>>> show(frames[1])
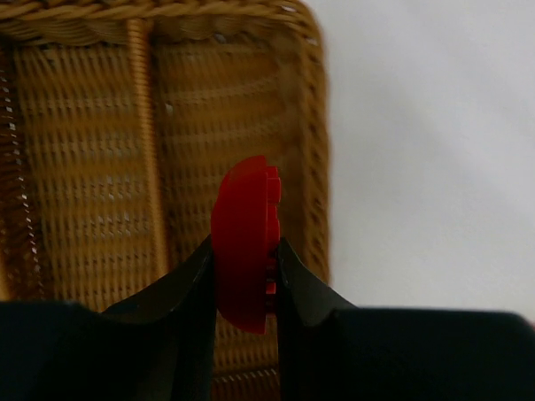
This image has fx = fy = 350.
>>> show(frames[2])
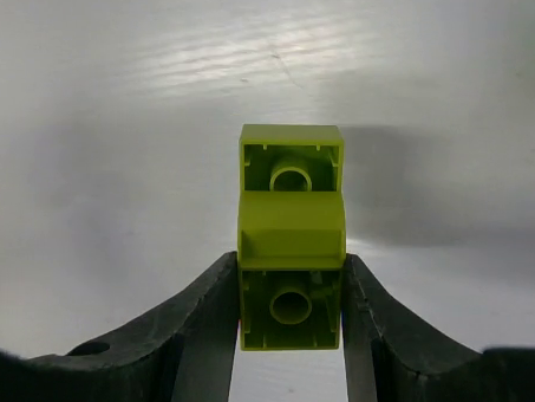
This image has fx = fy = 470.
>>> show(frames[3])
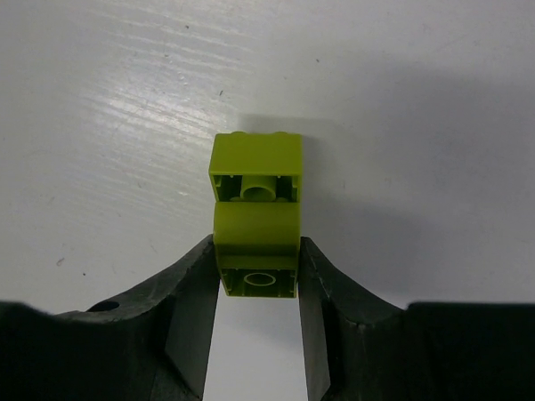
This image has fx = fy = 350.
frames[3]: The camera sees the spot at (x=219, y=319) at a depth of 19 centimetres.
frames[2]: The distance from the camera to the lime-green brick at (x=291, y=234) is 13 centimetres.
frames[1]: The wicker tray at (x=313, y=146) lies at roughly 20 centimetres from the camera.
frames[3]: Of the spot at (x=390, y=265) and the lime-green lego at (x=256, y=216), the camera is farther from the spot at (x=390, y=265).
